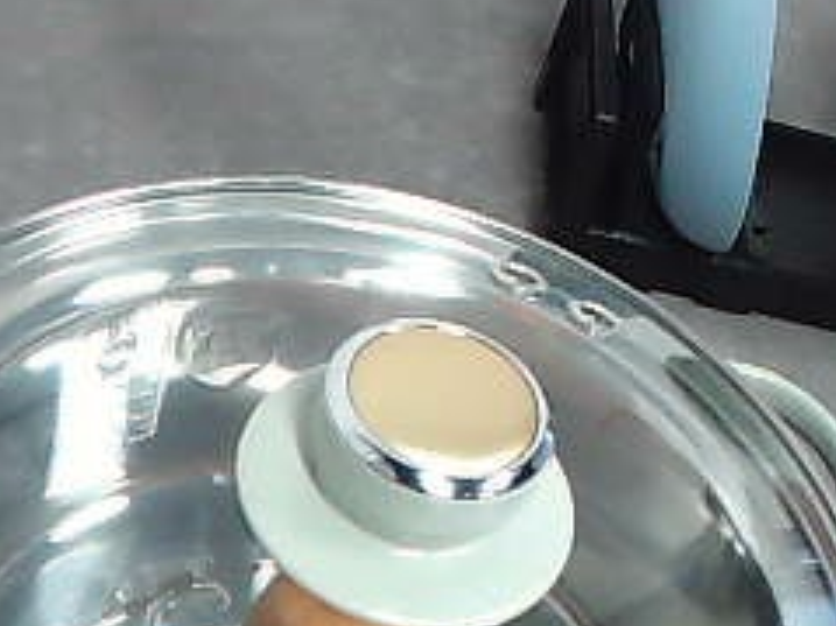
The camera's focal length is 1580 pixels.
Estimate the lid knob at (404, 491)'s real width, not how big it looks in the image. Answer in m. 0.060 m
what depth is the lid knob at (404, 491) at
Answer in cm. 29.8 cm
